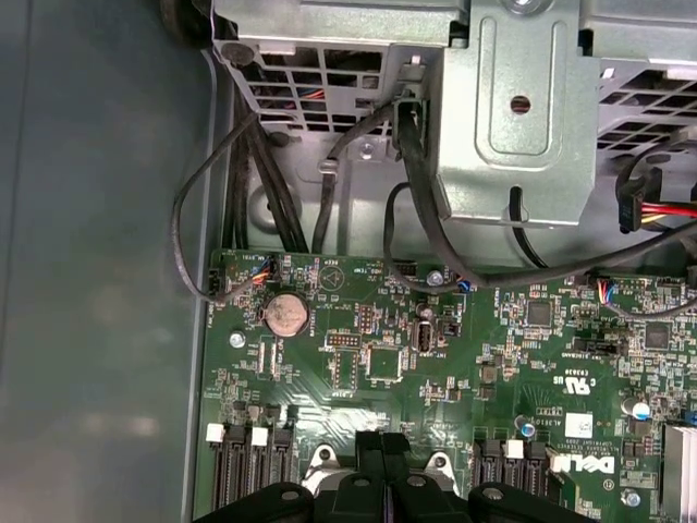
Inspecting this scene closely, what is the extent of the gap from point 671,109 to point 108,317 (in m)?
0.218

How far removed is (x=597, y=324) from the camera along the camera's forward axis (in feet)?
0.686

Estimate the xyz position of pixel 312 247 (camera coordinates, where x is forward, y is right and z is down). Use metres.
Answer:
(0.225, -0.018, -0.010)

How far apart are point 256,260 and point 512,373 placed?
0.136 meters

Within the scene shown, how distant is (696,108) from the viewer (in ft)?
0.540

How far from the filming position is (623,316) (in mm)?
209

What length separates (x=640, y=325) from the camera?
0.685 ft

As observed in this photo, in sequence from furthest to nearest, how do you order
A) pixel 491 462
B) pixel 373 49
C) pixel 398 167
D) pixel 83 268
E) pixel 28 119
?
pixel 398 167
pixel 491 462
pixel 373 49
pixel 83 268
pixel 28 119

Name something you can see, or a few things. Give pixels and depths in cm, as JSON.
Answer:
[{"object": "metal drive cage", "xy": [512, 121], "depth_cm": 13.0}]

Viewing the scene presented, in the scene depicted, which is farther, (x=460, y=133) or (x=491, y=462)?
(x=491, y=462)

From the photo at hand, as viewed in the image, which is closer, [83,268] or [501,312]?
[83,268]

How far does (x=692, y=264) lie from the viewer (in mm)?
210

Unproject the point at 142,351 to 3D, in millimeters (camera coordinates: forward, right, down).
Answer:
(156, -74, 30)

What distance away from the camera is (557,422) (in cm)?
20.8

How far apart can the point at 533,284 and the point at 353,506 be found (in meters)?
0.152

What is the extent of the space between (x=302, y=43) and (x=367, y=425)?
0.544ft

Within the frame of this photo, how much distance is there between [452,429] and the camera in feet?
0.684

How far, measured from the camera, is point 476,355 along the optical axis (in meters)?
0.209
